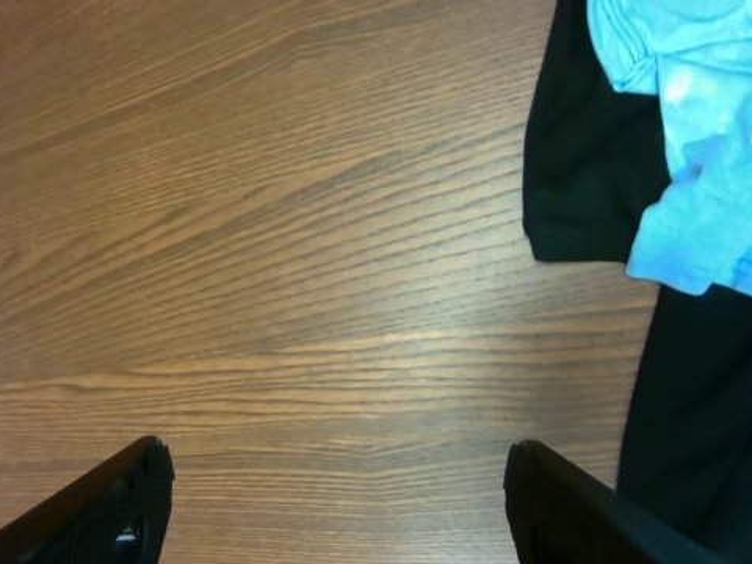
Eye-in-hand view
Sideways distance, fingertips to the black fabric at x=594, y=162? right by 14.4 cm
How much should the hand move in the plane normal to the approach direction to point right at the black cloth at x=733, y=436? right by 21.1 cm, down by 11.7 cm
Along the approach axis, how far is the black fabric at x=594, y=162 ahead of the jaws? 21.7 cm
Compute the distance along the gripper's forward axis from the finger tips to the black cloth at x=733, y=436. 14.0 cm
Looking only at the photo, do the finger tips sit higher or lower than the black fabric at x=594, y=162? lower
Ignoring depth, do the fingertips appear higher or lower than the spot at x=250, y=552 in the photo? higher
